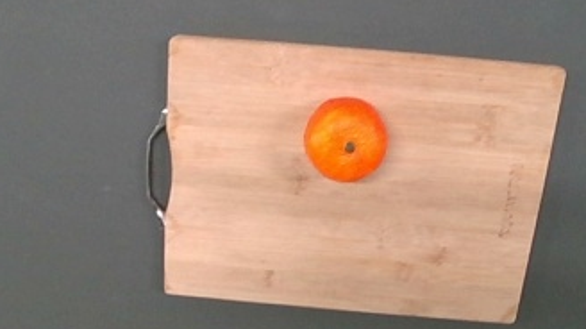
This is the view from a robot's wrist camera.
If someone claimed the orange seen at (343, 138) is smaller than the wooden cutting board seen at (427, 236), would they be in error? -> No
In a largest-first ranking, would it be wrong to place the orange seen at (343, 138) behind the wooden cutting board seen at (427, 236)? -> No
